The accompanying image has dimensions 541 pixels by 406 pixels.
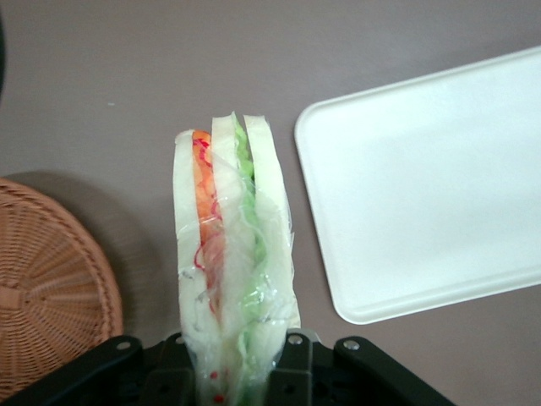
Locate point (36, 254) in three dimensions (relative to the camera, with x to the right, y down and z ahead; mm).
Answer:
(-271, 54, 374)

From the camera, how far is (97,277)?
13.16 inches

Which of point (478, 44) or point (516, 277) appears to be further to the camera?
point (516, 277)

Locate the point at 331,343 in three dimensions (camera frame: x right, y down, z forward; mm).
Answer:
(74, 171, 411)

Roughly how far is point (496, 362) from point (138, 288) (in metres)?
0.459

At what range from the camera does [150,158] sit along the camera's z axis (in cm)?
37.5

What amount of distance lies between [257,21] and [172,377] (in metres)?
0.363

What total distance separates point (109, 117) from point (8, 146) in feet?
0.397

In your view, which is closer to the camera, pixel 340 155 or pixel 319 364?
pixel 319 364

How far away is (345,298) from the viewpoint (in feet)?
1.303

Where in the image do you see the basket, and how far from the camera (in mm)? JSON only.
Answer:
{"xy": [46, 283], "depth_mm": 380}

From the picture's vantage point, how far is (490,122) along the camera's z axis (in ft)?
1.209

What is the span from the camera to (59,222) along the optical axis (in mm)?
325

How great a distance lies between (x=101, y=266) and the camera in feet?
1.090

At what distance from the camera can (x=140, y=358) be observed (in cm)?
11.1

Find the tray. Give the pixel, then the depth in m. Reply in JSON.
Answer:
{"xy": [431, 187], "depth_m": 0.379}

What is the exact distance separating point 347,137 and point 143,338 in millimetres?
347

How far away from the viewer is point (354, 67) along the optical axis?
0.361 metres

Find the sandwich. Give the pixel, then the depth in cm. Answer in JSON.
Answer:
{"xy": [230, 255], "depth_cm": 12.1}

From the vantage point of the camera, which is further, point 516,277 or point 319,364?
point 516,277
